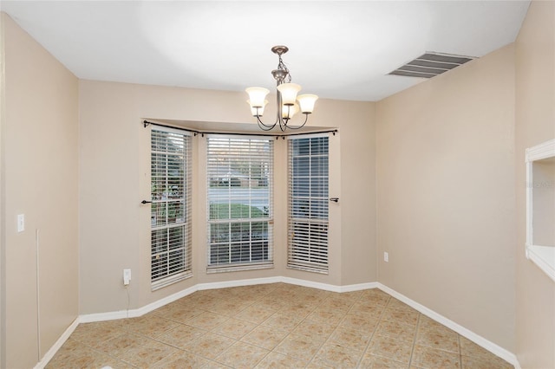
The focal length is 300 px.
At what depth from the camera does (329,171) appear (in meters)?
4.00

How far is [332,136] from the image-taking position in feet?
13.0

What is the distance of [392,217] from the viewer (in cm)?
378

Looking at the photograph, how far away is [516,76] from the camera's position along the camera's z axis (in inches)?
90.2

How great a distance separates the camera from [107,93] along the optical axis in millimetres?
3139

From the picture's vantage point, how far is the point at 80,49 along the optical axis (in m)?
2.45

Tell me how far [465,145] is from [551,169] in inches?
36.5

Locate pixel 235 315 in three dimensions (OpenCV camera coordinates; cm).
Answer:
(-45, 141, 324)

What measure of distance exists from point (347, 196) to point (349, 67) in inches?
66.1

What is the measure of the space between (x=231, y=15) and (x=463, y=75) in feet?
7.04

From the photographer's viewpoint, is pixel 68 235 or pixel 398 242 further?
pixel 398 242

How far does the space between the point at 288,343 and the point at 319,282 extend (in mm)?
1464

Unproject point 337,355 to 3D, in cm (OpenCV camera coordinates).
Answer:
(50, 142, 250)

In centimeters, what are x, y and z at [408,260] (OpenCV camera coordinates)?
(153, 88, 350)

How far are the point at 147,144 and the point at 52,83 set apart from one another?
3.27 feet

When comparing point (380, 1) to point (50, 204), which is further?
point (50, 204)

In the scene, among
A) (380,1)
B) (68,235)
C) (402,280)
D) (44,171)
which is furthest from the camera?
(402,280)

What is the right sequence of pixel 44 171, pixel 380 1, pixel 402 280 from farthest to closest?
1. pixel 402 280
2. pixel 44 171
3. pixel 380 1

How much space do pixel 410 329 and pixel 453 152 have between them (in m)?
1.75

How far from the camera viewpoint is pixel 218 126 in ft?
12.2

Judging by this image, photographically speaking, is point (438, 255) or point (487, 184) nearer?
point (487, 184)

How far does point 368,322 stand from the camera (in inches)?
121

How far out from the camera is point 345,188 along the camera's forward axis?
3.93m
